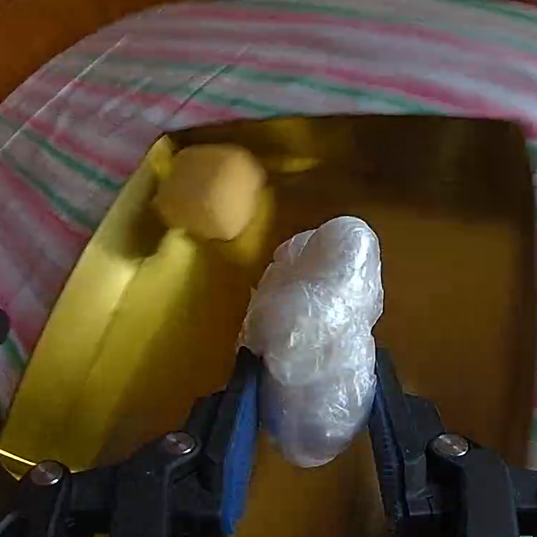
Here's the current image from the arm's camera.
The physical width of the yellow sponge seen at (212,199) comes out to 6.6 centimeters.
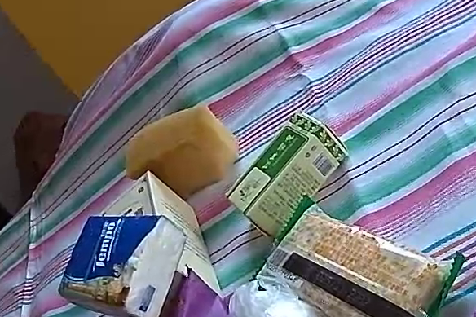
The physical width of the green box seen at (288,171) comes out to 4.0 centimeters.
